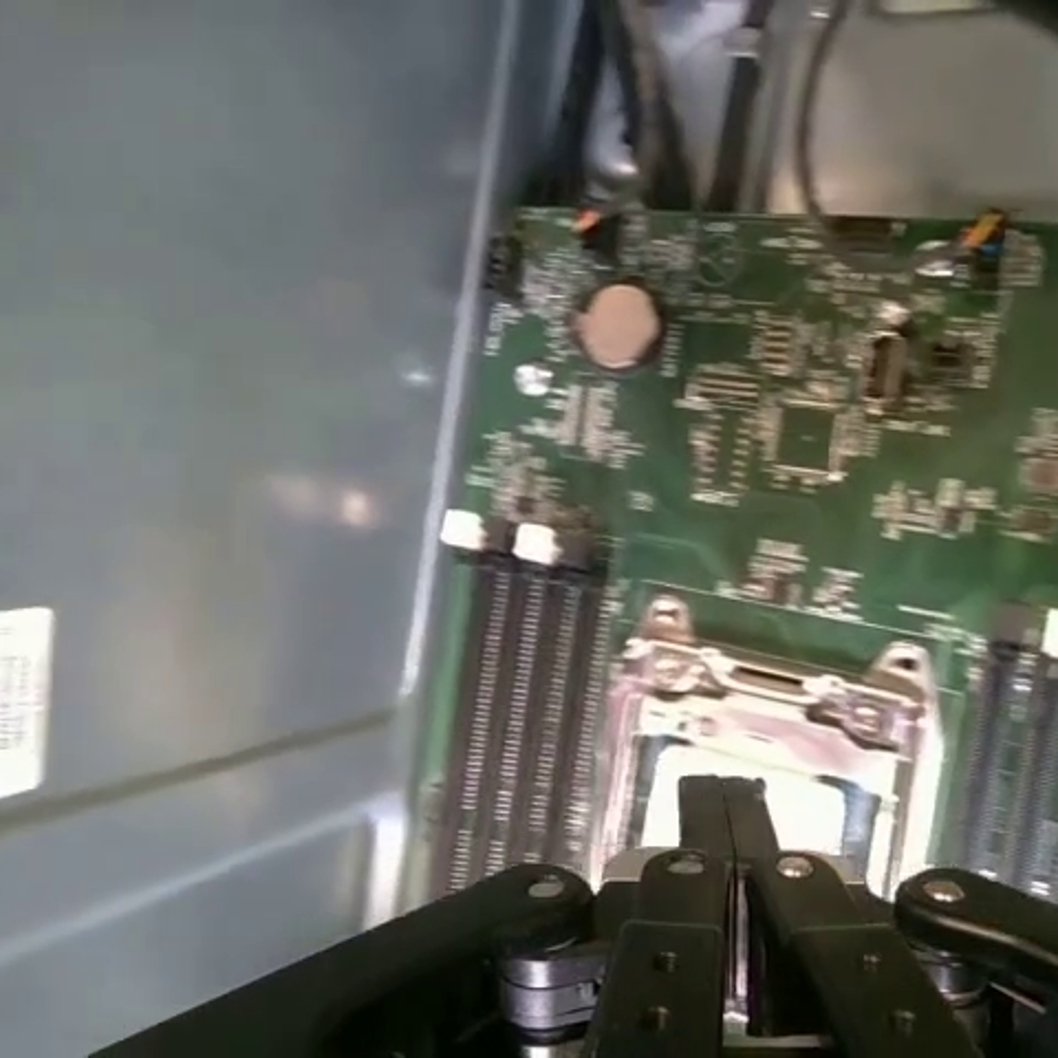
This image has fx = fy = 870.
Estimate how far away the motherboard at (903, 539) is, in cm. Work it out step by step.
Actual span: about 14.1 cm
Edge pixels: (892, 883), (914, 224)
Span in the image = sqrt((914 - 892)^2 + (883 - 224)^2) = 659 px
Distance = focal length * actual span / span in the image = 870 * 14.1 / 659 = 18.6 cm
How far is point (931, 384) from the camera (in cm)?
18.6
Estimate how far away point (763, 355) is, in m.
0.199
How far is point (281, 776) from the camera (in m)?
0.189
